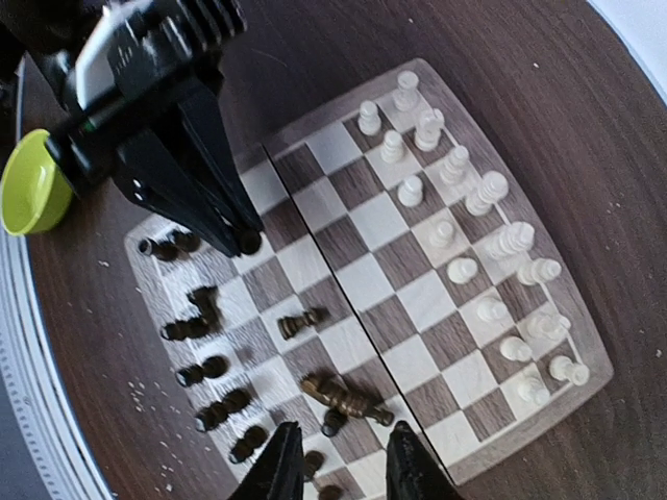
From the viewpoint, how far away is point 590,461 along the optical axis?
8.18 inches

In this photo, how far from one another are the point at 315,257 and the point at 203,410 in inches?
4.79

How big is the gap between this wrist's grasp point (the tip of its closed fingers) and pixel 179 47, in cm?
11.8

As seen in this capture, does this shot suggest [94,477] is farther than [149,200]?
Yes

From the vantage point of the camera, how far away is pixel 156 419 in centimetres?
26.1

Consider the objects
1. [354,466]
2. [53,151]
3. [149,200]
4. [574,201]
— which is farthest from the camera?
[574,201]

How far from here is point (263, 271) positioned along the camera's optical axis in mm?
239

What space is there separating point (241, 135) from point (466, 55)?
0.690 feet

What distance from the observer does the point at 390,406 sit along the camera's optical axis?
0.707 ft

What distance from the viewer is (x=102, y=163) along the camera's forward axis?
0.421 feet

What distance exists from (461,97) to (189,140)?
8.55 inches

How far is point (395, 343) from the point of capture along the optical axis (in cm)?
22.1

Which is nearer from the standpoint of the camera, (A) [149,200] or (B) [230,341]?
(A) [149,200]

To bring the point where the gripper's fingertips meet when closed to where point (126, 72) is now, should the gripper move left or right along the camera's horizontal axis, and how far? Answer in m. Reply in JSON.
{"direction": "left", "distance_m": 0.069}

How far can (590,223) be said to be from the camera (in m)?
0.236

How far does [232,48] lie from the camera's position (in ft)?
0.986

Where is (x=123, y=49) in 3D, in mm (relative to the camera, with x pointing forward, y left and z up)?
(81, 64, 59)

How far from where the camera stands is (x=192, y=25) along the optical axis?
0.255 ft

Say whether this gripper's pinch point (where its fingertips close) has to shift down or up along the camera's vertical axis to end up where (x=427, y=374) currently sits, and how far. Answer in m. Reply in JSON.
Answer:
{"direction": "down", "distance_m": 0.028}

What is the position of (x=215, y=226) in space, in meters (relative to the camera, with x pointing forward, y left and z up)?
(0.165, 0.060, 0.010)

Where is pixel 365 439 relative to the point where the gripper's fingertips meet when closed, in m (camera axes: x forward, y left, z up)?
(0.122, -0.016, -0.075)

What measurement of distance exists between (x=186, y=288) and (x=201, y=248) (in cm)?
3.2

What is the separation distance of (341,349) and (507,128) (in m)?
0.214

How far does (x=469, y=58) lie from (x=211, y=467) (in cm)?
41.9

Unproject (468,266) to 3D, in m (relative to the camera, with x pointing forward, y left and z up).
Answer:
(0.197, -0.075, -0.011)

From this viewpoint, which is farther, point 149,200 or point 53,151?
point 149,200

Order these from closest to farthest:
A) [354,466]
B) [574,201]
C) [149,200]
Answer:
1. [149,200]
2. [354,466]
3. [574,201]
